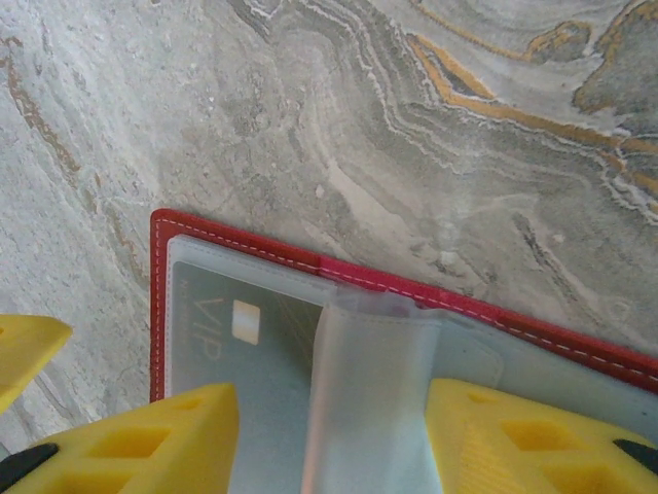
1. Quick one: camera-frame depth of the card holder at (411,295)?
Roughly 9.2 centimeters.
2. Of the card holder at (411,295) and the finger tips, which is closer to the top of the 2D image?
The card holder at (411,295) is closer to the top edge than the finger tips.
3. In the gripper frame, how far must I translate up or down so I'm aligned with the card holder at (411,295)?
The card holder at (411,295) is 2.2 centimeters up.
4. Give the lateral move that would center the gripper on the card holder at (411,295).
1.8 centimeters right, roughly.
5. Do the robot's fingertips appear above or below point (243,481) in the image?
In the image, the robot's fingertips are above point (243,481).
